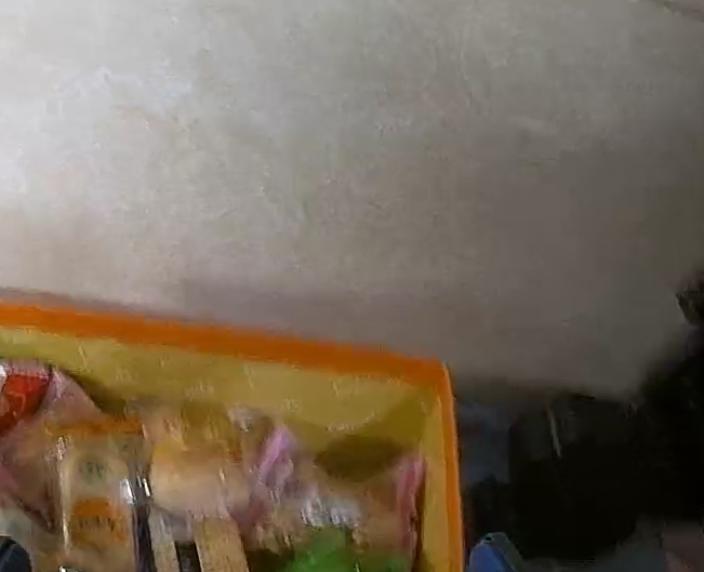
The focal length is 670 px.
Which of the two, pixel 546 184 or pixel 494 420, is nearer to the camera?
pixel 546 184

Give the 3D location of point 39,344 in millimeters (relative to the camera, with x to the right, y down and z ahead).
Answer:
(-186, 32, 368)

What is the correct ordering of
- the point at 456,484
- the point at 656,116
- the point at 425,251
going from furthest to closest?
the point at 425,251
the point at 656,116
the point at 456,484

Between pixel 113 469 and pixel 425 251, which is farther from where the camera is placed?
pixel 425 251

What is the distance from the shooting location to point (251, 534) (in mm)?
325

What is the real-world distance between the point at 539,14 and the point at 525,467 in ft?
0.80

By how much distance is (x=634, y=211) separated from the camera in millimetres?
373

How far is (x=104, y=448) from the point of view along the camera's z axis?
12.56 inches

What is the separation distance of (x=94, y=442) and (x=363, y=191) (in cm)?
20.2

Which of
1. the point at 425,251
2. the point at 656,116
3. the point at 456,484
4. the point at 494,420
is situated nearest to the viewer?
the point at 456,484

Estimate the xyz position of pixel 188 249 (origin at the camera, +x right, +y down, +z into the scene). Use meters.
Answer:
(-0.100, -0.024, 0.404)

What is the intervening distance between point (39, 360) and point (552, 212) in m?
0.32

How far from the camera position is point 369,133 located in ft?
1.18

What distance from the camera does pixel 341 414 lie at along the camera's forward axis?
38.7 centimetres

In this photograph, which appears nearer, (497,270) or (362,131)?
(362,131)

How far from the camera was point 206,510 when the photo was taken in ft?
1.03

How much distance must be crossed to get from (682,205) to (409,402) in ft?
0.67

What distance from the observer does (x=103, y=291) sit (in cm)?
42.5

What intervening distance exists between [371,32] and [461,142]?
0.08 metres

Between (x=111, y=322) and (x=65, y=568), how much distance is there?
0.476 feet

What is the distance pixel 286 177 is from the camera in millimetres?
377

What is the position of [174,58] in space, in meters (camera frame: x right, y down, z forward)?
(-0.092, -0.125, 0.339)

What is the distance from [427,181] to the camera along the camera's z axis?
1.226 feet
